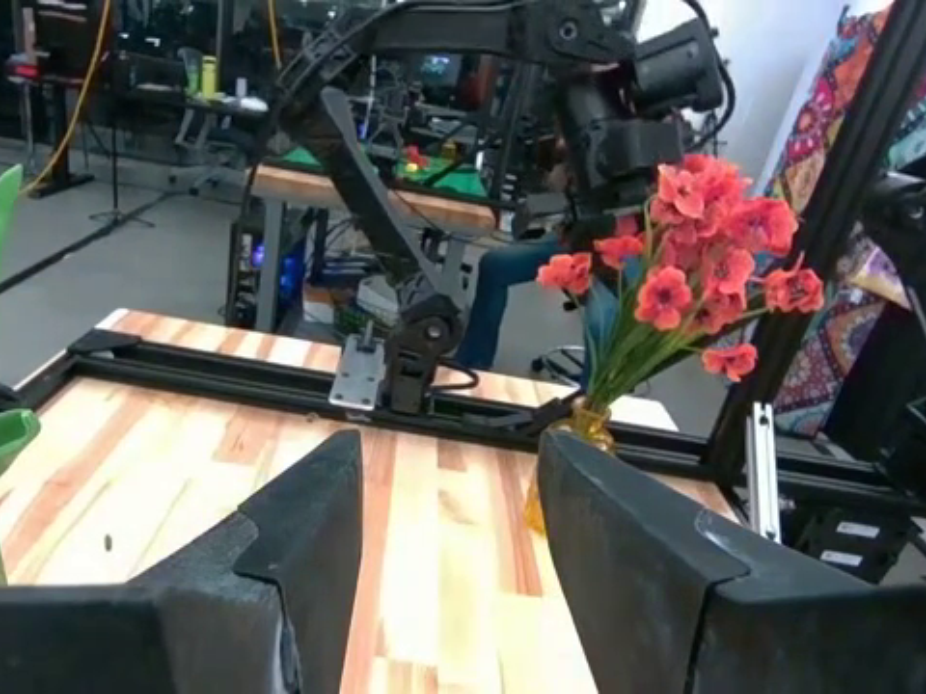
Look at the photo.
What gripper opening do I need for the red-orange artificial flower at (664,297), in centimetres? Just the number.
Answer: 3.1
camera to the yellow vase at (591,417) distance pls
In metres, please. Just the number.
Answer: 0.536
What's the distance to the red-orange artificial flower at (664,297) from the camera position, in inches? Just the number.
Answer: 15.7
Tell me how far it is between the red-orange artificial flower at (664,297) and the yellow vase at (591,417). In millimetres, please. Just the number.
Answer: 165
